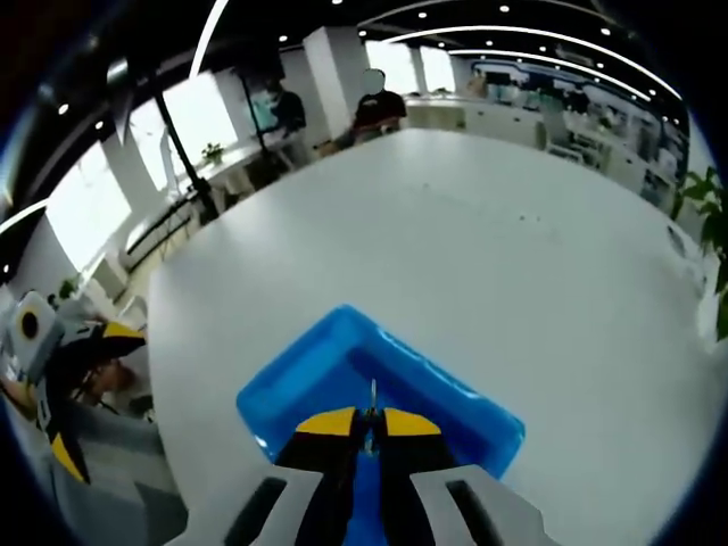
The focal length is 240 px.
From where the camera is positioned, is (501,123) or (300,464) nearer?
(300,464)

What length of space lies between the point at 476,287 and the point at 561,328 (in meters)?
0.109

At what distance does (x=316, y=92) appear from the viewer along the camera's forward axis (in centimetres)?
313.5

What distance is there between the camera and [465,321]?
22.3 centimetres

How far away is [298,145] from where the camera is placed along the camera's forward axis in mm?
1799

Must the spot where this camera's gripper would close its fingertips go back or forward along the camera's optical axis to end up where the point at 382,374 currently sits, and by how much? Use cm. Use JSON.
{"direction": "forward", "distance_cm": 7.3}

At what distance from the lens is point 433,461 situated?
0.197 feet

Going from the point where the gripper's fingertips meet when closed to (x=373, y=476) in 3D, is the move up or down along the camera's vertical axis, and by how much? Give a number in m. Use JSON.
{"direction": "down", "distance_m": 0.075}

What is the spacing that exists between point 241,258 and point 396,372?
1.132ft

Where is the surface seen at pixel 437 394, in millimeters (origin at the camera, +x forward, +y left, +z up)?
(159, -51, -74)

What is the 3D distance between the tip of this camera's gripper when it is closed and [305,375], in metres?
0.089

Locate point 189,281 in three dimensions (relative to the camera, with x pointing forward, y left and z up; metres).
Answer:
(0.390, 0.356, 0.021)

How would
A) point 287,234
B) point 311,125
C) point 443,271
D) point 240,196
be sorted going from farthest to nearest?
point 311,125 > point 240,196 > point 287,234 > point 443,271

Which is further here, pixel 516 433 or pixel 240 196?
pixel 240 196

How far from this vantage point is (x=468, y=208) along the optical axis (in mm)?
358

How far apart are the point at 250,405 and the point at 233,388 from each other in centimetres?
8.9

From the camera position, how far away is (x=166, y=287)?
16.01 inches

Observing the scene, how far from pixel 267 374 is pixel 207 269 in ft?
1.157

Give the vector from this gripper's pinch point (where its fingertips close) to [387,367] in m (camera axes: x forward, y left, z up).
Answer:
(0.073, -0.014, -0.003)

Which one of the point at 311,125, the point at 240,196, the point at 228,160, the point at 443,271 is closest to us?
the point at 443,271

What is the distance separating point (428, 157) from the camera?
1.863 feet

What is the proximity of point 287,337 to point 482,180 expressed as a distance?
471 mm

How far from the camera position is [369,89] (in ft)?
5.146

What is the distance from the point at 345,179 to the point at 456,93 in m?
5.407

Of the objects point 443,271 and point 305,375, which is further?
point 443,271

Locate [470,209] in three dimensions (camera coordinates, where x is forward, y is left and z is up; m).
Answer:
(0.354, -0.171, 0.135)

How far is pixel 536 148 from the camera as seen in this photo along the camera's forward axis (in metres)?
1.549
